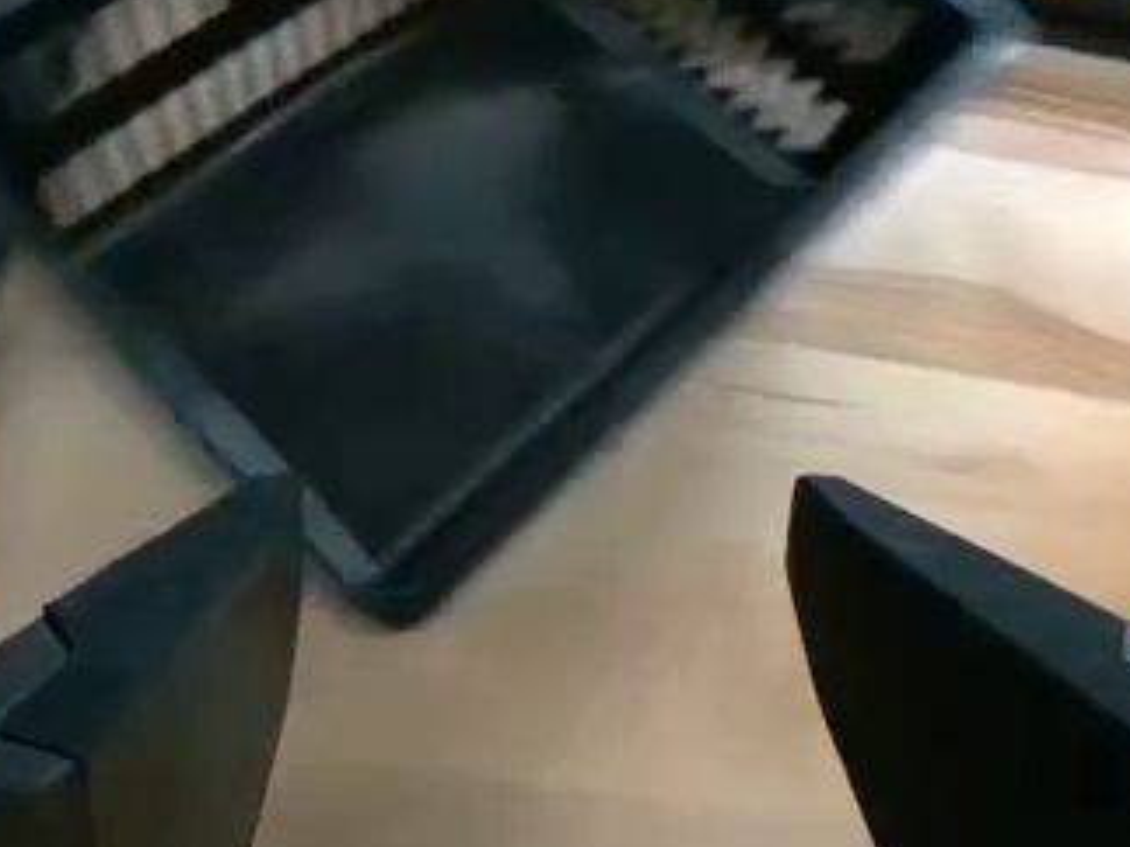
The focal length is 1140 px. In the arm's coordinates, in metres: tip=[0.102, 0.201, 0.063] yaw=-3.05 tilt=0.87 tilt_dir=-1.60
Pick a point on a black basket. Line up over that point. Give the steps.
Black basket: pixel (456, 138)
Going straight down, the gripper lands at: (444, 714)
Offset right in the picture ≈ 0.000 m
Offset up in the picture ≈ 0.120 m
Picture right, in the arm's axes = (cos(yaw), sin(yaw)) = (cos(-3.05), sin(-3.05)) = (-0.996, -0.091)
Picture up, in the arm's axes = (-sin(yaw), cos(yaw)) = (0.091, -0.996)
Move = offset right * picture right + offset up * picture up = 0.000 * (-0.996, -0.091) + 0.120 * (0.091, -0.996) = (0.011, -0.120) m
New position = tip + move = (0.102, 0.201) + (0.011, -0.120) = (0.113, 0.081) m
Distance to move = sqrt(0.011^2 + (-0.120)^2) = 0.121 m
Lined up already (within 0.02 m)? 0.121 >= 0.02, so no
